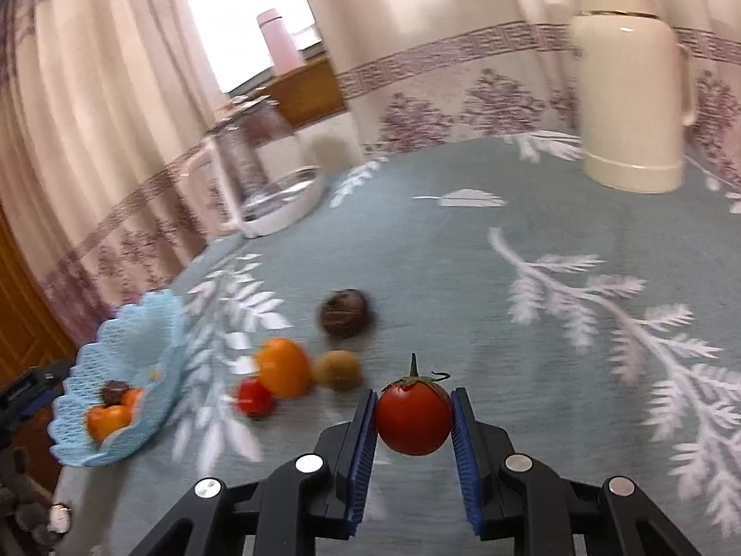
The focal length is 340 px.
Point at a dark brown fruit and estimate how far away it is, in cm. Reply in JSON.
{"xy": [344, 314], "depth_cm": 23.1}
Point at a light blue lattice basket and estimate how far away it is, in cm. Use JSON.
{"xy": [137, 347], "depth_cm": 29.9}
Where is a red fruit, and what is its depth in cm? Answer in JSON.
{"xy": [255, 400], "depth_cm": 19.9}
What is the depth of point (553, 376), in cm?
16.8
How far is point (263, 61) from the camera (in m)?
0.613
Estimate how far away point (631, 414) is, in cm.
13.6
